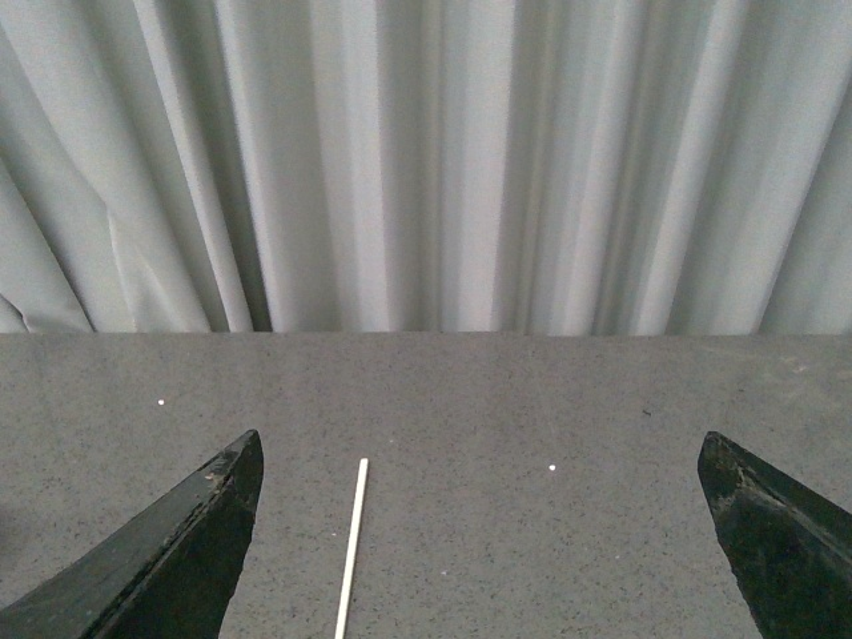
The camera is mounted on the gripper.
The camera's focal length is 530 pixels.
> how much further forward from the fingertips to the chopstick near [352, 546]
I need it in inches. Use a full sentence.
Counting only the direction the gripper points, the chopstick near [352, 546] is ahead of the jaw tips by 7.6in.
> What is the lateral distance, with direction, from the gripper tips to the chopstick near [352, 546], in inches? Use a full sentence.
The off-center distance of the chopstick near [352, 546] from the gripper centerline is 2.6in to the left.
> As viewed from the wrist camera, by how much is the chopstick near [352, 546] above or below the gripper's line, in inches? Use a full sentence.
In the end effector frame, the vertical misalignment between the approach axis and the chopstick near [352, 546] is 11.2in down.
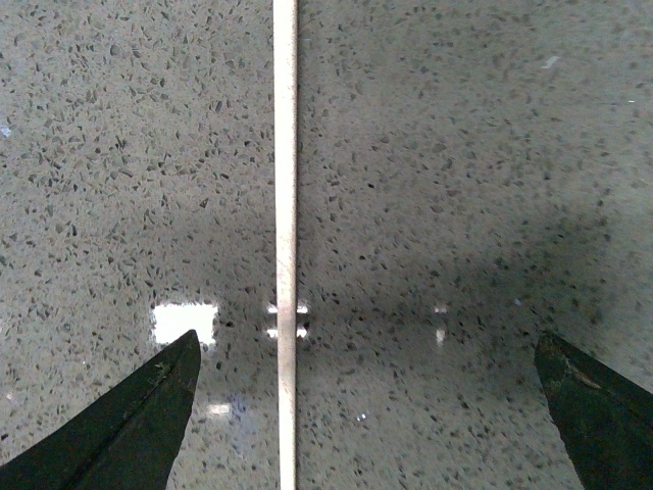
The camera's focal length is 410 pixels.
> how much further forward from the fingertips to the chopstick near [285, 204]
I need it in inches. Use a full sentence.
Counting only the direction the gripper points, the chopstick near [285, 204] is ahead of the jaw tips by 1.7in.
> What is the lateral distance, with direction, from the gripper tips to the chopstick near [285, 204], in inches? Use a full sentence.
The off-center distance of the chopstick near [285, 204] from the gripper centerline is 0.8in to the left.
> As viewed from the wrist camera, by how much is the chopstick near [285, 204] above or below the gripper's line, in inches? Use a full sentence.
In the end effector frame, the vertical misalignment between the approach axis and the chopstick near [285, 204] is 0.7in up.
